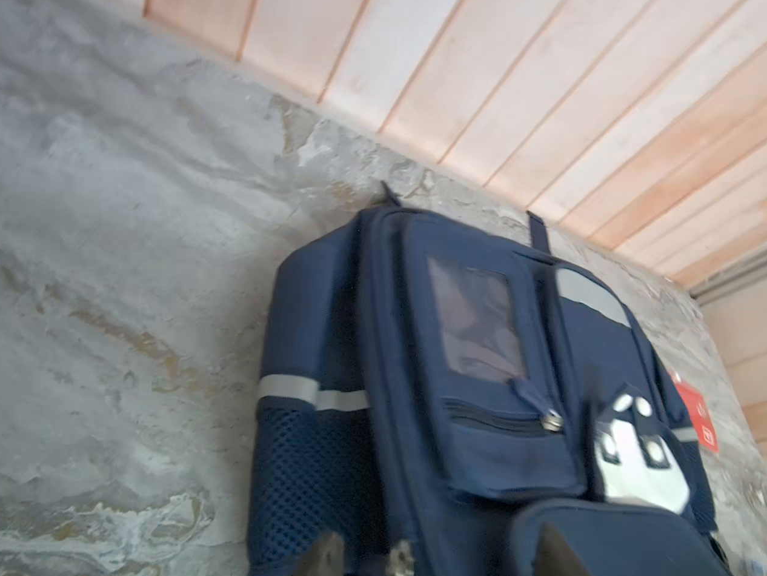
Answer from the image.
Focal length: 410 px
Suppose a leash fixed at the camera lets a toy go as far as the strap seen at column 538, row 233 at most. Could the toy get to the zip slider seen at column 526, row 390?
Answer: yes
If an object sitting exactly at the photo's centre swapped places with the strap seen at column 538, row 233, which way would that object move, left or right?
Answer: right
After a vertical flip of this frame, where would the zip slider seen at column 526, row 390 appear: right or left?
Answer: right
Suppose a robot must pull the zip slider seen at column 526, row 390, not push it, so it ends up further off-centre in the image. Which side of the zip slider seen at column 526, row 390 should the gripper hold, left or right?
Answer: right
